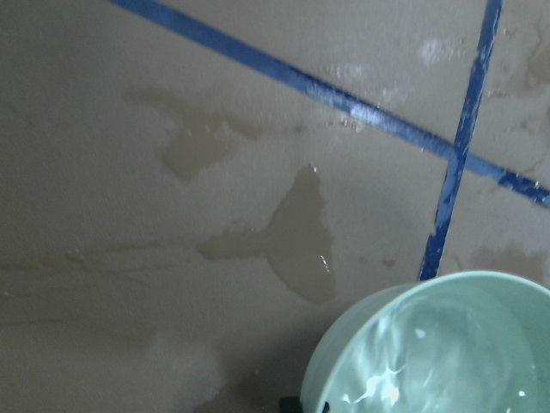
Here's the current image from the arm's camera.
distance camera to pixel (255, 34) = 0.194m.
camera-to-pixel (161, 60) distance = 0.182m.
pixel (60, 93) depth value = 0.169m.
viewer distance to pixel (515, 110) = 0.234m.
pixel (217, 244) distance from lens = 0.183m.
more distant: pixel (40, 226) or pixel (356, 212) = Pixel (356, 212).
